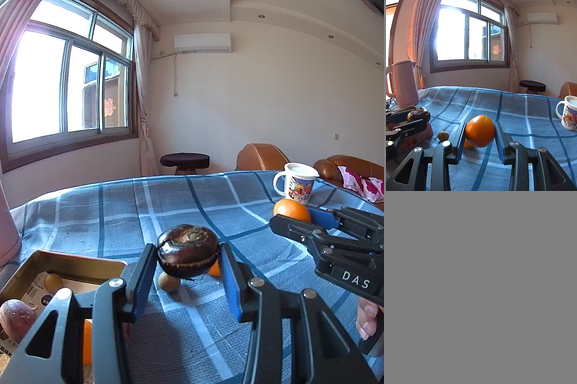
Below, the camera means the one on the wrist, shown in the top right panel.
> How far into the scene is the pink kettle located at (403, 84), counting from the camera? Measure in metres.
0.35 meters
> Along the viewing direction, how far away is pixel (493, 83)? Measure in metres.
1.96 meters
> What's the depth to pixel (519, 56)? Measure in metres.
2.25 meters
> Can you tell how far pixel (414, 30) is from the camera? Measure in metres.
0.69 meters
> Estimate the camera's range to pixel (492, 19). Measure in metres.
1.56 meters
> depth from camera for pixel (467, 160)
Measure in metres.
0.16 meters
